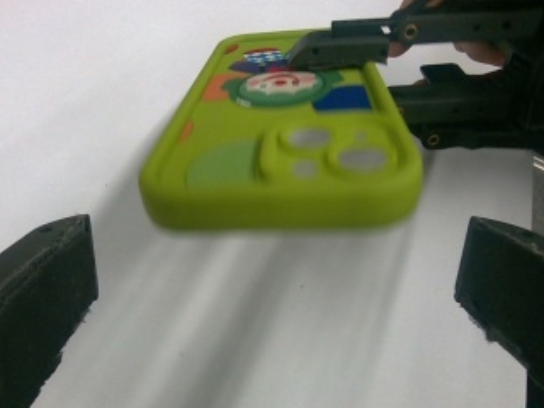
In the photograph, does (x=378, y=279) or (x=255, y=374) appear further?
(x=378, y=279)

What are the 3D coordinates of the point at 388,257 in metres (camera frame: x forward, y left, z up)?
(0.229, -0.070, -0.032)

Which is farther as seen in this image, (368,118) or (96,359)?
(96,359)

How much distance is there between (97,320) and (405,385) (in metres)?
0.158

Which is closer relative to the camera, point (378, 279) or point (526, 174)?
point (378, 279)

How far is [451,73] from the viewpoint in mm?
190

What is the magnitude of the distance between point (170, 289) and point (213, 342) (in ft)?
0.113

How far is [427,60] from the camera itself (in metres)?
0.340

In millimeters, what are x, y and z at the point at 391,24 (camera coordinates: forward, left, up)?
(167, -53, 80)

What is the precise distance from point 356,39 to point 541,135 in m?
0.092

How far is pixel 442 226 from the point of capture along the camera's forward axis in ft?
0.821

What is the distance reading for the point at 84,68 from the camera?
25.1cm

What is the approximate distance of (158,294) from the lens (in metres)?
0.186

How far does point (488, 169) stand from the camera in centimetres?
28.7

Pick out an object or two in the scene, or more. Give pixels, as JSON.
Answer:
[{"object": "case", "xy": [283, 145]}]

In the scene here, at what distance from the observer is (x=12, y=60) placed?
241 millimetres

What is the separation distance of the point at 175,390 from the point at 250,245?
0.273 feet

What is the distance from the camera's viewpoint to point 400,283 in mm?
222
